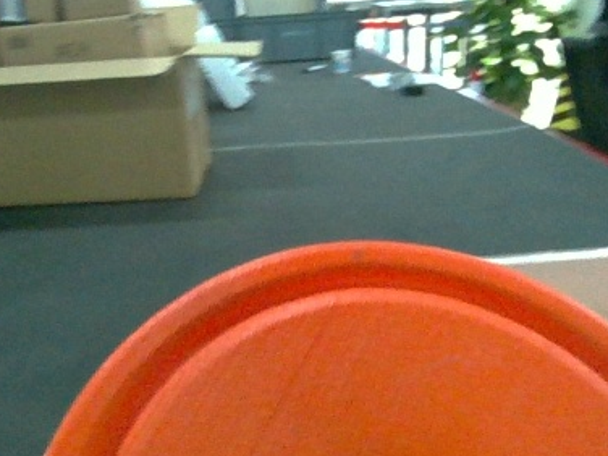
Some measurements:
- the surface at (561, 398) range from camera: 74 mm.
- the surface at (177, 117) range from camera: 1094 mm.
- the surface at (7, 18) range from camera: 1081 mm.
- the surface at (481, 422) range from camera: 75 mm.
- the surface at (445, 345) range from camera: 76 mm.
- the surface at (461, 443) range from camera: 75 mm.
